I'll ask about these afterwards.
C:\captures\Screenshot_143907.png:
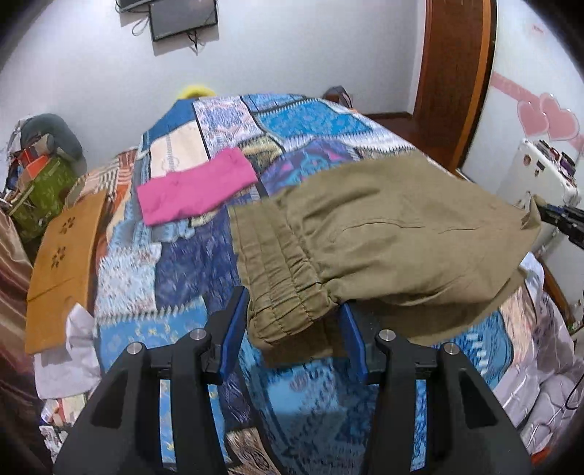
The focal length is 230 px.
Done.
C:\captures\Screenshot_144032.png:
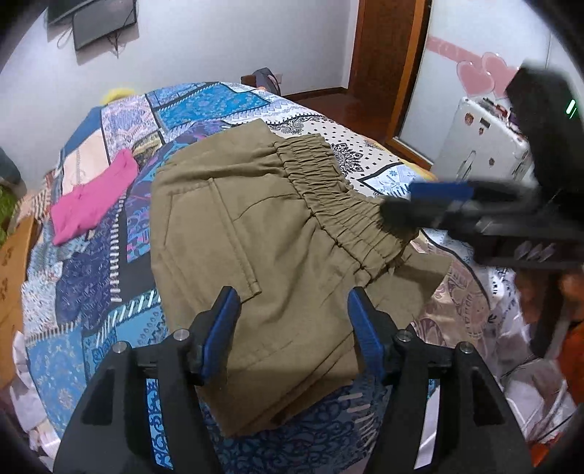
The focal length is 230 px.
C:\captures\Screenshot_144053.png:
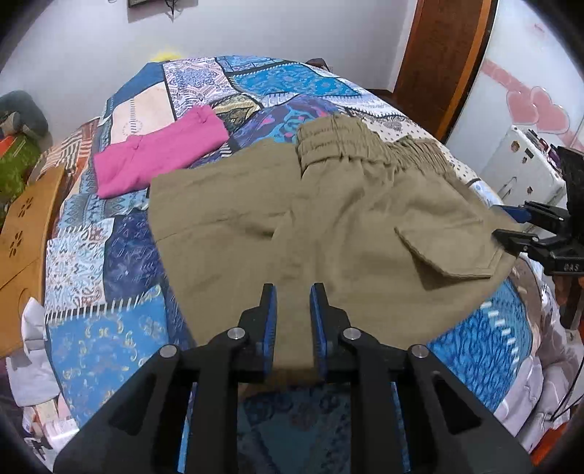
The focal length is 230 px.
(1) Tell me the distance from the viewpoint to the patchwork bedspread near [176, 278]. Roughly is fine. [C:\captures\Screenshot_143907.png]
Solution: 29 centimetres
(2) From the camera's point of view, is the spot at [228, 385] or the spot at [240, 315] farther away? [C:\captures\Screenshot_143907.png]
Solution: the spot at [228, 385]
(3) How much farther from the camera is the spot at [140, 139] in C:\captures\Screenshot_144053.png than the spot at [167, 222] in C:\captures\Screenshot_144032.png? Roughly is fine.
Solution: 19 centimetres
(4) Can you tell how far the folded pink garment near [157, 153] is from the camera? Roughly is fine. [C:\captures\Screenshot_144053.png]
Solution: 33 centimetres
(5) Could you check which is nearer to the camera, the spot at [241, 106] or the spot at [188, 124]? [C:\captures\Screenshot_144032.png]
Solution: the spot at [188, 124]
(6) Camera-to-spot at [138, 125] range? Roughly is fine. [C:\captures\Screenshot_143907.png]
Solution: 109 centimetres
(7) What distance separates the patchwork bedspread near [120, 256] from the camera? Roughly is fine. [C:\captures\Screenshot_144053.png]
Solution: 20 centimetres
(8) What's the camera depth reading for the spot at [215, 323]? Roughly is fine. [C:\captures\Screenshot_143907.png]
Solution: 8 centimetres
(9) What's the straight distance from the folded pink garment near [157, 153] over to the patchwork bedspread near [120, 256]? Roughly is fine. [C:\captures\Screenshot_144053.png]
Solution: 22 centimetres
